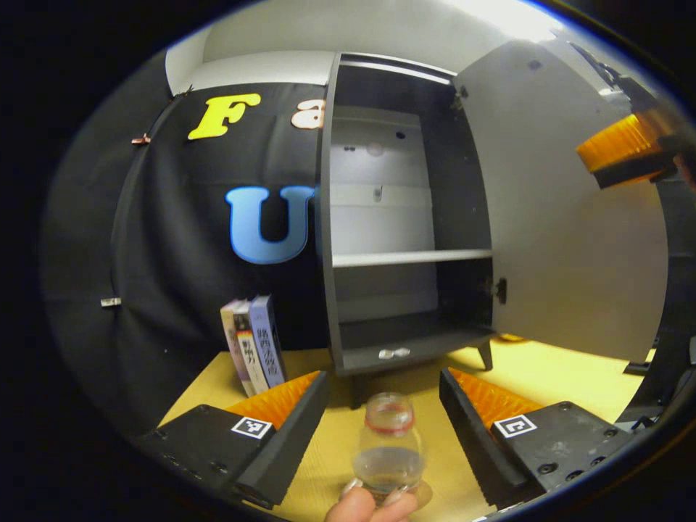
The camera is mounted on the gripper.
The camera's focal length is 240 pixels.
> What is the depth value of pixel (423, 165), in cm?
70.8 centimetres
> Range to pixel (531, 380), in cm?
33.8 centimetres
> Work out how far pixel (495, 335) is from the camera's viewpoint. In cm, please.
40.6 centimetres
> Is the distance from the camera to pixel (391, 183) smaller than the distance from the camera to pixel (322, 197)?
nope
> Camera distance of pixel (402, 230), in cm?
68.5 centimetres
